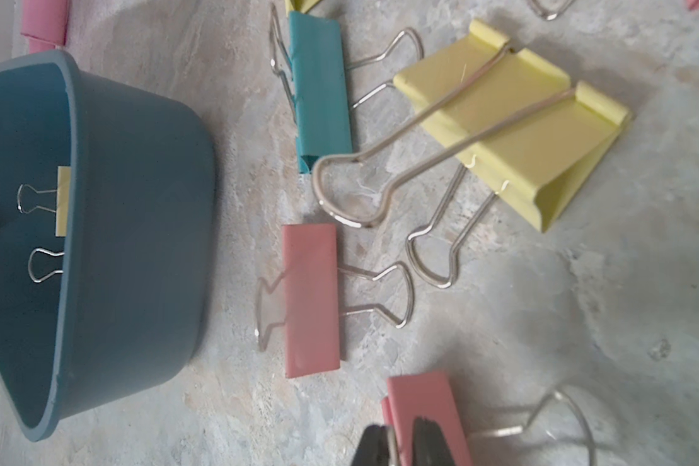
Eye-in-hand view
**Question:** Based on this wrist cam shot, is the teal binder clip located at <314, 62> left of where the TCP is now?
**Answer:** yes

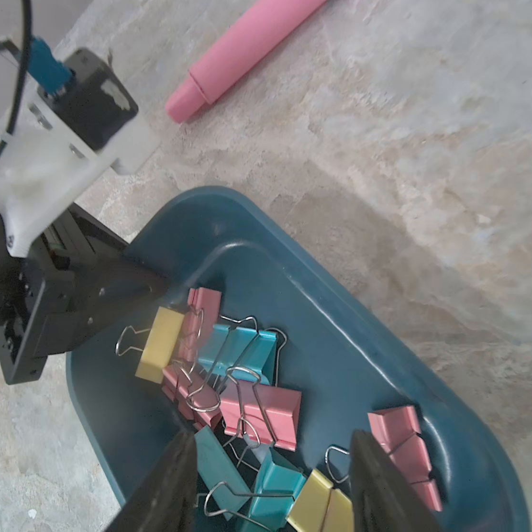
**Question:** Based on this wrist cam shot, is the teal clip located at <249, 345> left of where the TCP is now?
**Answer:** yes

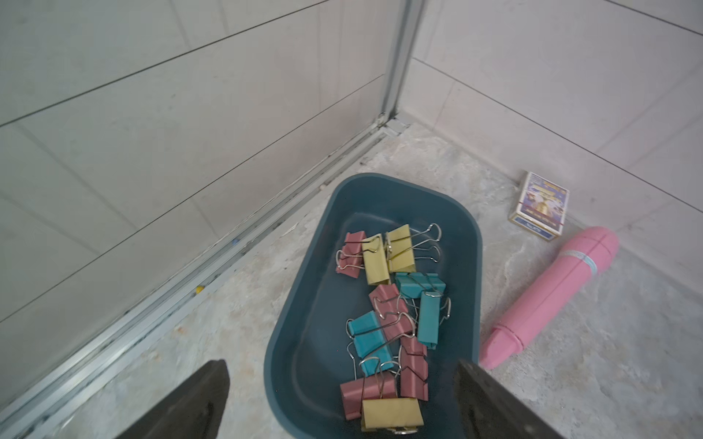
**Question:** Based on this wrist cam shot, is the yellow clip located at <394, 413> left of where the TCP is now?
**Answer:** no

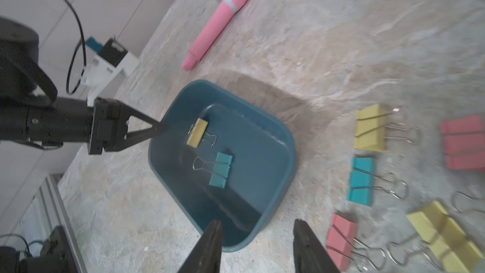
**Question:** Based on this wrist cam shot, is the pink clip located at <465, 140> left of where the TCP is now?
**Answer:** no

